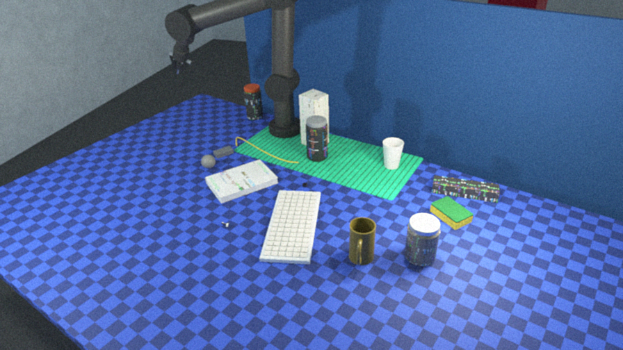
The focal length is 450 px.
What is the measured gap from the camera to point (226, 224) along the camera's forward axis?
1.28 metres

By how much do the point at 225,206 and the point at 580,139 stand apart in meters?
1.22

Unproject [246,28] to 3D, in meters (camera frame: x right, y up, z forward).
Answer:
(-0.319, 0.721, 2.208)

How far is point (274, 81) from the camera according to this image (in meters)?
1.60

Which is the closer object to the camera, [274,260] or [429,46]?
[274,260]

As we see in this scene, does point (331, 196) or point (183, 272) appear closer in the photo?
point (183, 272)

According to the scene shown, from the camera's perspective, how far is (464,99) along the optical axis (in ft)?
5.66

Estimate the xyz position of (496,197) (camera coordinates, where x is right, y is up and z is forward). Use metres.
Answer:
(0.549, -0.067, 1.333)

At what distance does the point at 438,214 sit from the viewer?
1.29 m

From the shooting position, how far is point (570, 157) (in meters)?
1.59

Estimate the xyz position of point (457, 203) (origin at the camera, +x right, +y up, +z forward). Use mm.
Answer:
(422, -83, 1297)

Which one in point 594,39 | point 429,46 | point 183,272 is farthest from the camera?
point 429,46

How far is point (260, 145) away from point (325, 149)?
0.27m

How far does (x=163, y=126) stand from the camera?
1.83 meters

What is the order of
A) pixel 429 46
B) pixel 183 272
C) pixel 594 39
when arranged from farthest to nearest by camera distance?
pixel 429 46 → pixel 594 39 → pixel 183 272

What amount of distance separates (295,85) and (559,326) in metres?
1.11

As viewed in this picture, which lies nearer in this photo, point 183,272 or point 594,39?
point 183,272

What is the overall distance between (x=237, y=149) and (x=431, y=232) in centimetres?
83.4

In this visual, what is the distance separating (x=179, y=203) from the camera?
4.568ft

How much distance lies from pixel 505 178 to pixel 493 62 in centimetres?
47.1

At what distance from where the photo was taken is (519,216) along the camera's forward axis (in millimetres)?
1289

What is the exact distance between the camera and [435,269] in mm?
1127

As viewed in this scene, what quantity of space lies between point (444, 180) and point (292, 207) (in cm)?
47.7
